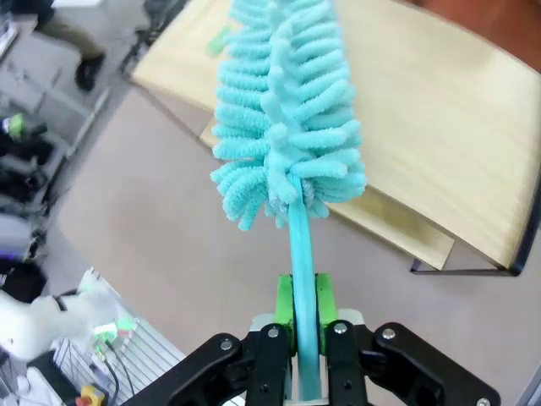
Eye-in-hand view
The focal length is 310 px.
Question: I'd like the distance from the camera to the duster at (x=287, y=127).
A) 30.1 centimeters B) 20.4 centimeters C) 13.8 centimeters
Answer: C

Question: Tell me the distance between the camera and pixel (x=74, y=353).
A) 167.1 centimeters B) 76.4 centimeters
Answer: B

Question: please estimate depth for pixel (x=113, y=219)
A) 46.5 centimeters B) 66.0 centimeters
Answer: B

Question: Calculate the distance from the duster at (x=287, y=127) to pixel (x=455, y=373).
A) 19.6 centimeters B) 12.1 centimeters
Answer: B

